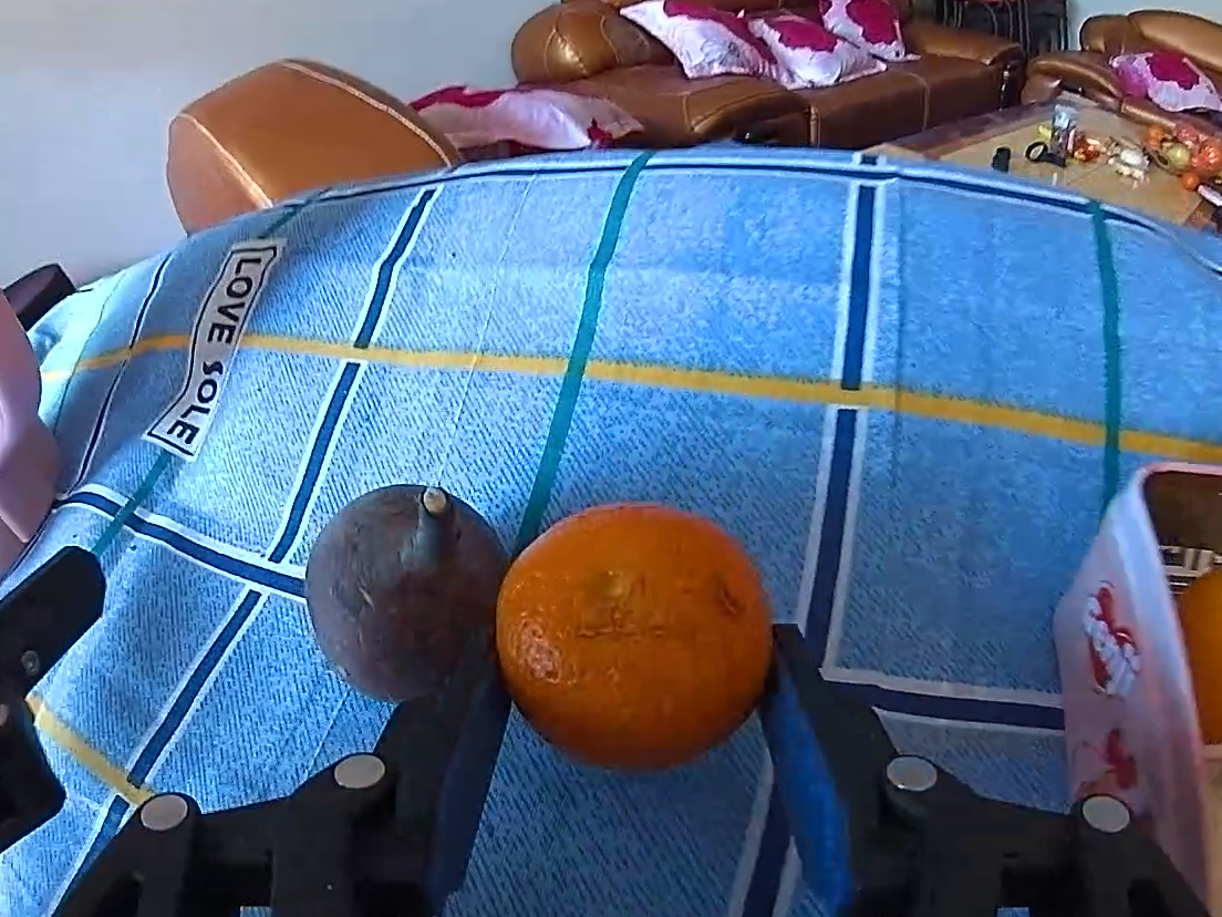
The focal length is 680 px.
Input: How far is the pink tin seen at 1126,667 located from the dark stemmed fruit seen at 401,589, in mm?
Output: 144 mm
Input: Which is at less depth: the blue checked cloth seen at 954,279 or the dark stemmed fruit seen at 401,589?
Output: the dark stemmed fruit
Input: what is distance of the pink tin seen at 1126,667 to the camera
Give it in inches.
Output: 3.9 in
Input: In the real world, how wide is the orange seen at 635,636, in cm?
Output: 4.3 cm
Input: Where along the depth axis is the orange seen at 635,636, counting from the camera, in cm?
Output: 9.6 cm
